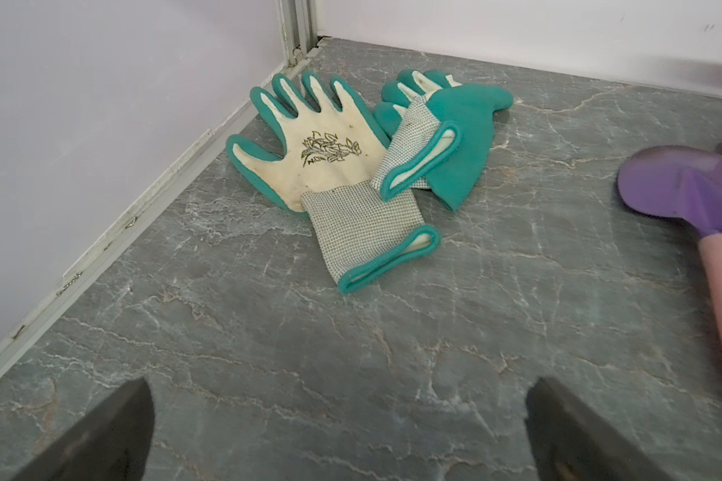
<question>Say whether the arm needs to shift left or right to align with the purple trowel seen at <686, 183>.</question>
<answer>right</answer>
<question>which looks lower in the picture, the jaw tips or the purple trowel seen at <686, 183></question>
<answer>the jaw tips</answer>
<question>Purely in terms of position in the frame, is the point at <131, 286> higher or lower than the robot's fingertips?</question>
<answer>higher</answer>
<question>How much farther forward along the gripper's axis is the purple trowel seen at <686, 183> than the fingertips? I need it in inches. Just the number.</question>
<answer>5.6</answer>
